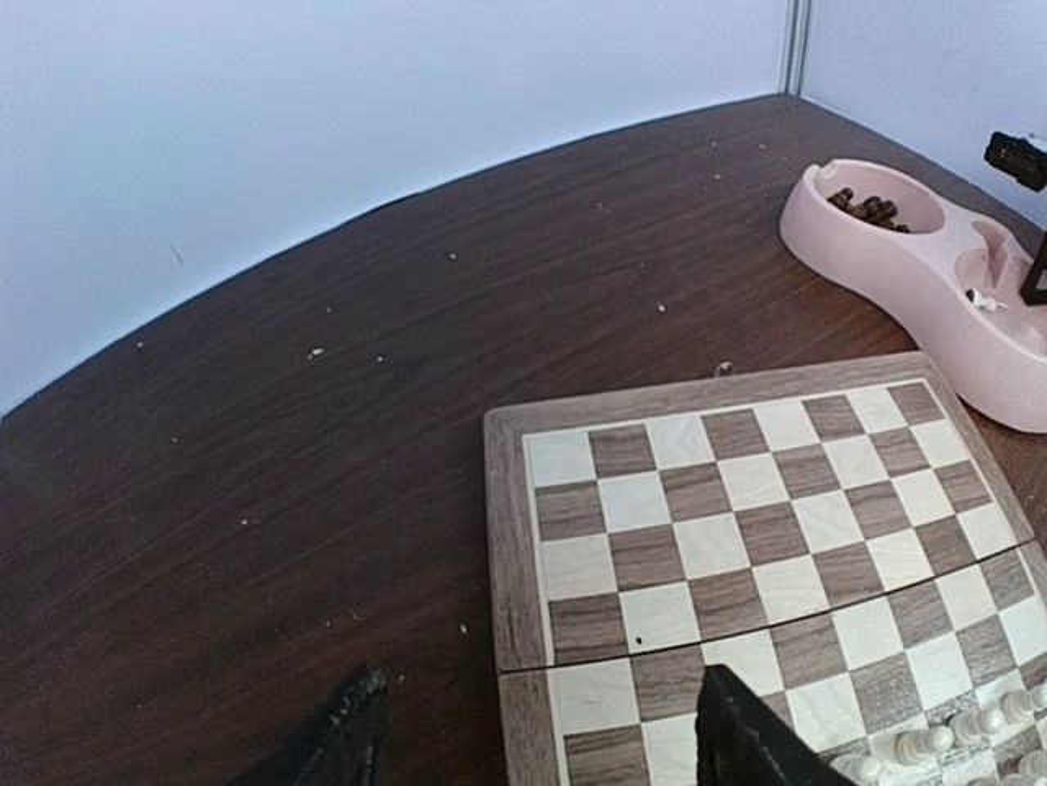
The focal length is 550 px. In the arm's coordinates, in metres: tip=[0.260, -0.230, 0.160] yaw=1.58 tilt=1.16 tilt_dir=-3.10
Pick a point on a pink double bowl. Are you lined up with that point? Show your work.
Pink double bowl: pixel (918, 274)
Going straight down, the gripper lands at: (568, 758)
Error right in the image ≈ 0.261 m
Error up in the image ≈ 0.267 m
Image right, in the arm's axes = (cos(yaw), sin(yaw)) = (cos(1.58), sin(1.58)) = (-0.009, 1.000)
Image up, in the arm's axes = (-sin(yaw), cos(yaw)) = (-1.000, -0.009)
Move = error right × image right + error up × image up = 0.261 × (-0.009, 1.000) + 0.267 × (-1.000, -0.009) = (-0.269, 0.259) m
New position = tip + move = (0.260, -0.230) + (-0.269, 0.259) = (-0.009, 0.029) m
Distance to move = √((-0.269)² + 0.259²) = 0.373 m
Lined up (within 0.02 m)? 0.373 ≥ 0.02, so no
